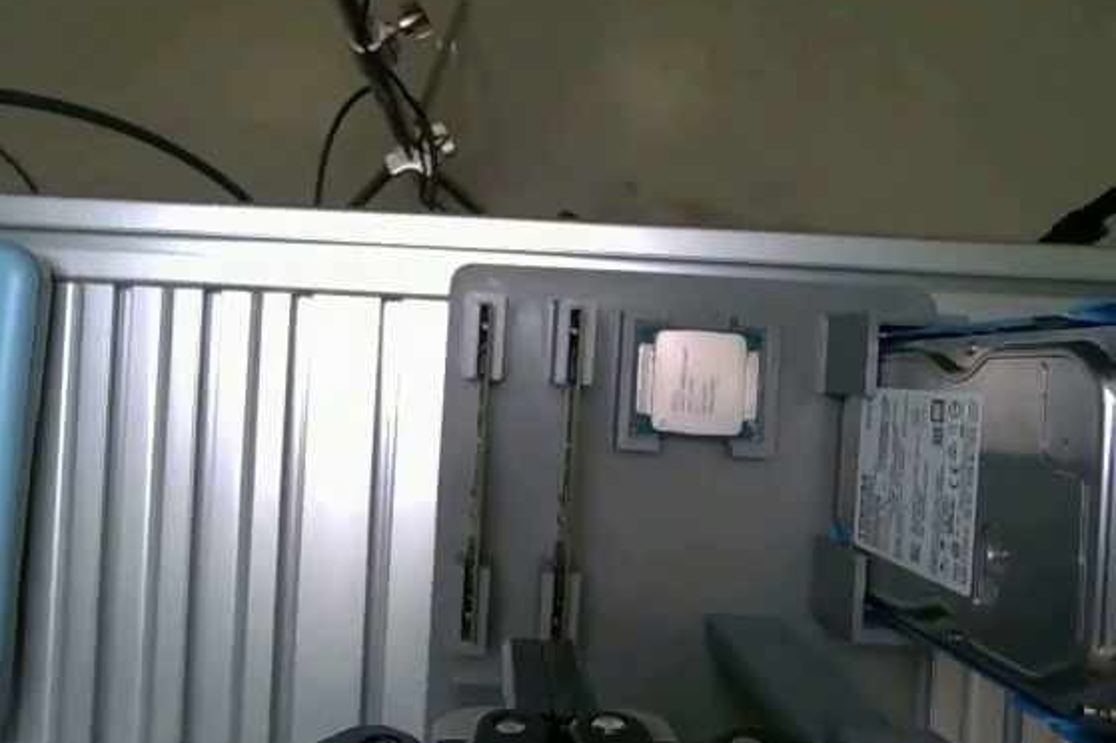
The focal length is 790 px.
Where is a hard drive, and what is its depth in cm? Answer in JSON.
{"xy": [977, 458], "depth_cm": 23.4}
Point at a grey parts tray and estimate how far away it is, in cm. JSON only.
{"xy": [691, 528], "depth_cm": 33.1}
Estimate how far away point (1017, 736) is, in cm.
33.9
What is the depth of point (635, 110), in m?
1.204
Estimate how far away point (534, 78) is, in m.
1.205
